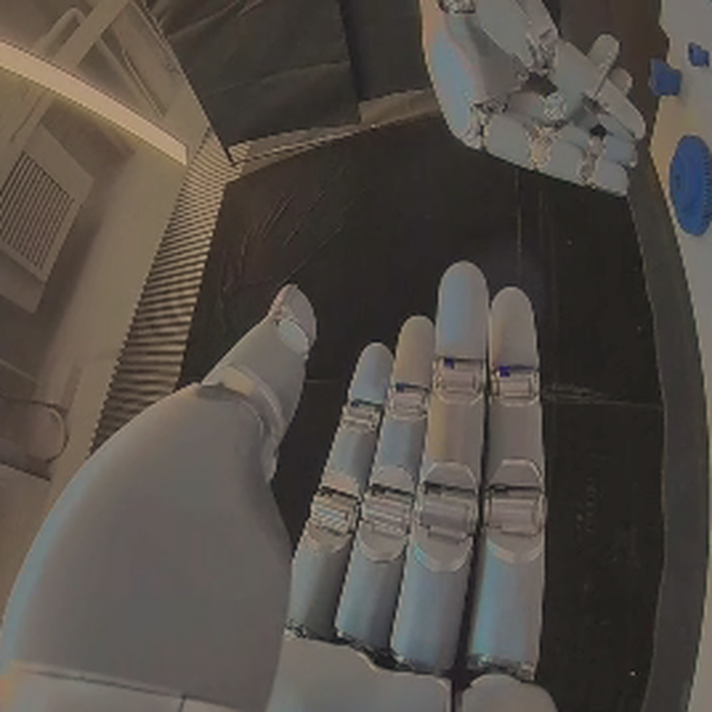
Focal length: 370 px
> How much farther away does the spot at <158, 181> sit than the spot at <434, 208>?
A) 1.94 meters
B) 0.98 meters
B) 0.98 meters
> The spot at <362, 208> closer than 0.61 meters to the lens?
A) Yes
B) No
B) No
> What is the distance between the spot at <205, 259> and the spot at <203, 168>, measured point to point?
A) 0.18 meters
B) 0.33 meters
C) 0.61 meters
C) 0.61 meters
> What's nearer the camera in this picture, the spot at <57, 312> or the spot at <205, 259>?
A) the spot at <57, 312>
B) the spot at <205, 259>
B) the spot at <205, 259>
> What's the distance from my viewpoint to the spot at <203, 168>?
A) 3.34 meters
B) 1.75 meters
B) 1.75 meters
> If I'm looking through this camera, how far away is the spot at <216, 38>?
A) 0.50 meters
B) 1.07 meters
B) 1.07 meters
